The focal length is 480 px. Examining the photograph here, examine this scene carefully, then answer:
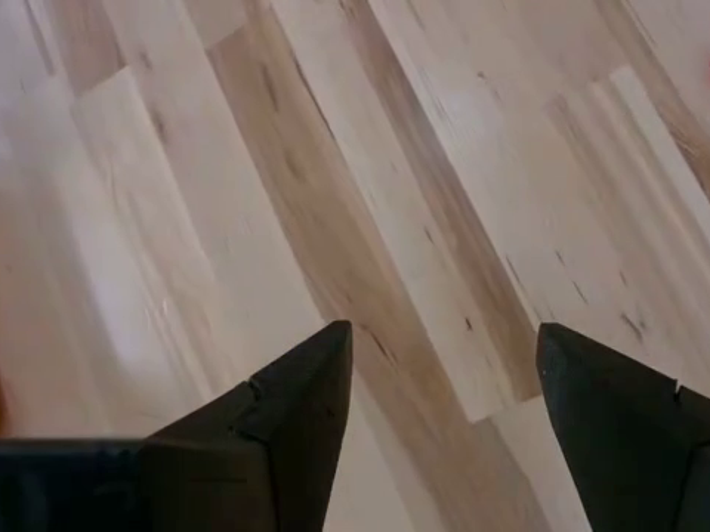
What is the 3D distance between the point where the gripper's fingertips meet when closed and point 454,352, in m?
0.110

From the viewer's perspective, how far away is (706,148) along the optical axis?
0.607 ft

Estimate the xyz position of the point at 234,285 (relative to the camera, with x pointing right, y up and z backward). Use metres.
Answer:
(-0.060, -0.010, -0.250)

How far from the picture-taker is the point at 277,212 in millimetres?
245

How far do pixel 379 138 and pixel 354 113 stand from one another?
18 mm

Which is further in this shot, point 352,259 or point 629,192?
point 352,259

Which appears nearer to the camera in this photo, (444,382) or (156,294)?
(444,382)

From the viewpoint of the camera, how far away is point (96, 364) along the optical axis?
0.273 m

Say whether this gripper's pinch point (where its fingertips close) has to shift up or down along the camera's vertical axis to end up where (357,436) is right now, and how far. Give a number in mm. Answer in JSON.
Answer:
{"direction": "down", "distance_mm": 61}

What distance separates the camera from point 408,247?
223 millimetres

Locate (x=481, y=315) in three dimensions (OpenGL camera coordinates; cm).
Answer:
(5.7, -2.2, -21.1)

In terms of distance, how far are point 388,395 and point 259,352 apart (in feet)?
0.224

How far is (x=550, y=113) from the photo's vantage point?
0.675 ft

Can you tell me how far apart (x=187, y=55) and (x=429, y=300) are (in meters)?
0.185

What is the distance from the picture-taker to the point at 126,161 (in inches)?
10.80

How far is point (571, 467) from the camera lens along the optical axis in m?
0.087

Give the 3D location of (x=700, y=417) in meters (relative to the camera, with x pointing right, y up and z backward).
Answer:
(0.047, -0.021, -0.060)

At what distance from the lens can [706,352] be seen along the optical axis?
181 millimetres

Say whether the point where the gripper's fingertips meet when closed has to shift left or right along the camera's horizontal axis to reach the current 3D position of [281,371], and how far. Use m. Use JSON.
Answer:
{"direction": "left", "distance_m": 0.033}

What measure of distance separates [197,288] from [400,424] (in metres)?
0.125

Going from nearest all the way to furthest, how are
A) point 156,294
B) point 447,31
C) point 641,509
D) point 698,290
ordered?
point 641,509, point 698,290, point 447,31, point 156,294

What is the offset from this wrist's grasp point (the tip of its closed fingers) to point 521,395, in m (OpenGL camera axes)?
(0.052, -0.037, -0.096)

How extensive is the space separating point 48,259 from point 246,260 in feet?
0.407

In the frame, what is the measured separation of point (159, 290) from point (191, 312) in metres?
0.023

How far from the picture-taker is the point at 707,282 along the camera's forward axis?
18.2 cm

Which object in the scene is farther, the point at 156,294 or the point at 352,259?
the point at 156,294

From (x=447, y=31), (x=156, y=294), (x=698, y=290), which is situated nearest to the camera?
(x=698, y=290)
